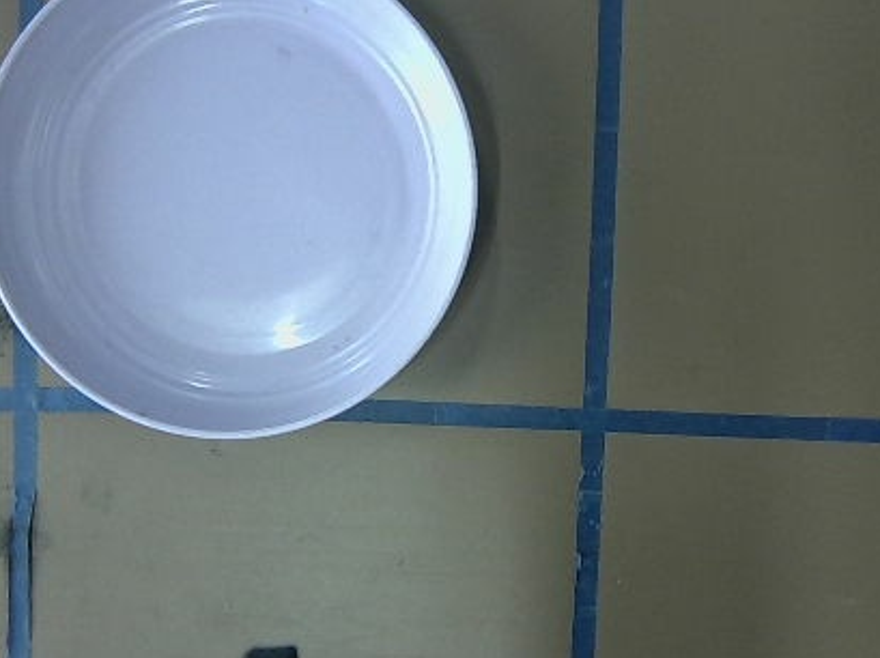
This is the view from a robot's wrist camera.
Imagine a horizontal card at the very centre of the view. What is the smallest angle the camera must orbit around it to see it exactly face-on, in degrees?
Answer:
7°.
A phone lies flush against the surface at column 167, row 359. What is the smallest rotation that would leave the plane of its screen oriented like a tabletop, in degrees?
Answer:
23°.
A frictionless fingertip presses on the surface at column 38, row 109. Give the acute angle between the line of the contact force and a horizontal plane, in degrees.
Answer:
54°.
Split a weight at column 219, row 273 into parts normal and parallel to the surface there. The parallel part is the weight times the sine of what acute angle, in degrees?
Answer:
1°.
